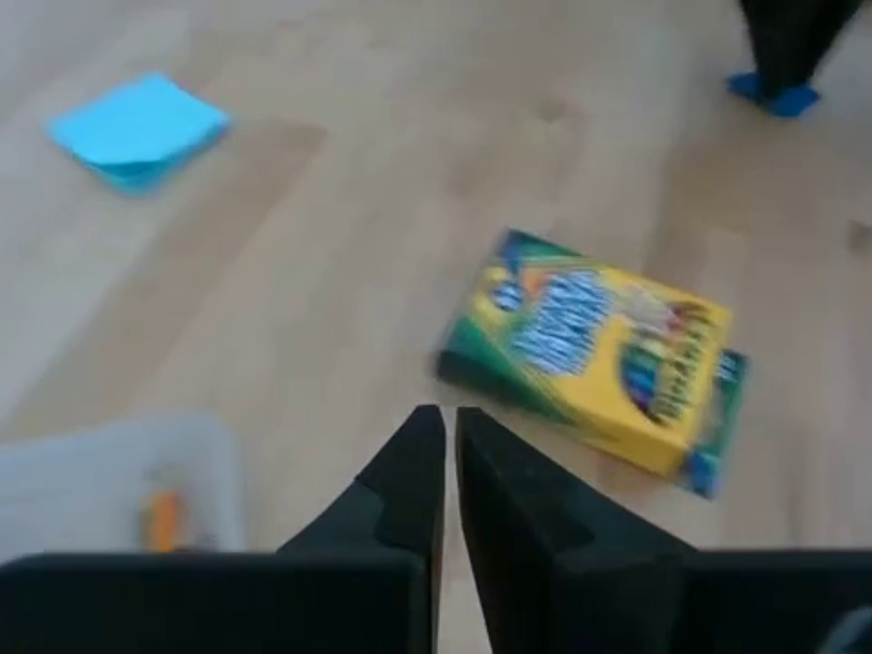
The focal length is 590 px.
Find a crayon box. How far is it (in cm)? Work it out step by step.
Pixel: (596, 356)
Endpoints: (473, 292), (734, 411)
Size in pixels = √((734 - 473)² + (411 - 292)²) = 287 px
Actual size ≈ 11.9 cm
Distance from the camera = focal length · actual size / size in pixels = 590 · 11.9 / 287 = 24.5 cm
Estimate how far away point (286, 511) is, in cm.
22.2
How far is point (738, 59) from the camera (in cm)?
37.9
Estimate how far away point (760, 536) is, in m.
0.21
